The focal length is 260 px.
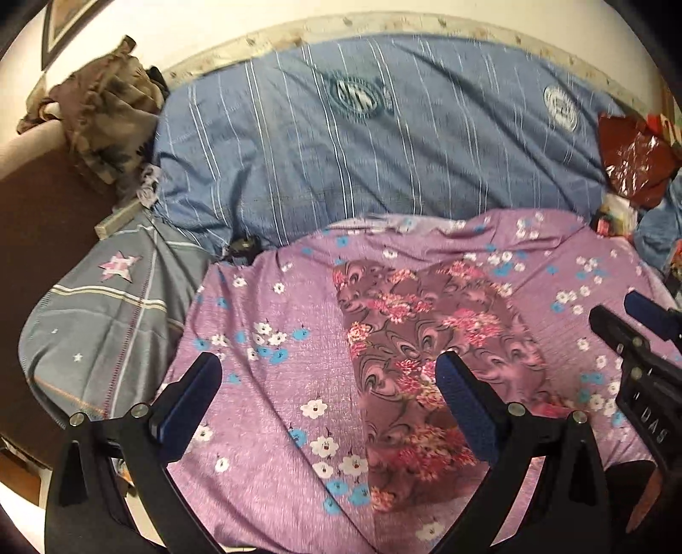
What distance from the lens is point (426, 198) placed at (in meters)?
0.476

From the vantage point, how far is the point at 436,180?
18.16 inches

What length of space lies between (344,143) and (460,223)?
0.261 m

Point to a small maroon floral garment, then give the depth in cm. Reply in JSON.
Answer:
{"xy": [422, 354], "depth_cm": 24.1}

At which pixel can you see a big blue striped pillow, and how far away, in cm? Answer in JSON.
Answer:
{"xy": [362, 141], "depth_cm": 45.1}

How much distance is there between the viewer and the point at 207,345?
13.13 inches

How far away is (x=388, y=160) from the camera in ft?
1.507

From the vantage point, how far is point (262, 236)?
540mm

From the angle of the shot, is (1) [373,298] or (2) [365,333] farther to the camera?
(1) [373,298]

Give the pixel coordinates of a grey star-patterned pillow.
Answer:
[102, 324]

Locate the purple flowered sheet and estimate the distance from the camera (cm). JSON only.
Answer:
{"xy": [273, 426], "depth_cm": 23.7}

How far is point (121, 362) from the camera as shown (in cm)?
27.1

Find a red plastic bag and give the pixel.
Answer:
(635, 158)

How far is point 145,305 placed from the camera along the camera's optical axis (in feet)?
1.156

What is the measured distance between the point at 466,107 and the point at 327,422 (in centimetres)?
59.5

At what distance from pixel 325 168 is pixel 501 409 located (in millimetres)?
485

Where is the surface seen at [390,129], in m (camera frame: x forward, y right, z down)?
(0.438, 0.121, -0.289)

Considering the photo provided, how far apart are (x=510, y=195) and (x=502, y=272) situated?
0.219 metres

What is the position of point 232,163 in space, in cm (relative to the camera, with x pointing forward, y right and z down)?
(49.2, -20.1, -24.4)

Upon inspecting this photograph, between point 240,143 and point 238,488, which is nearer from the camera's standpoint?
point 238,488

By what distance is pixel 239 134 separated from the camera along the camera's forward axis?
1.555ft

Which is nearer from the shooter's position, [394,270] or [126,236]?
[394,270]
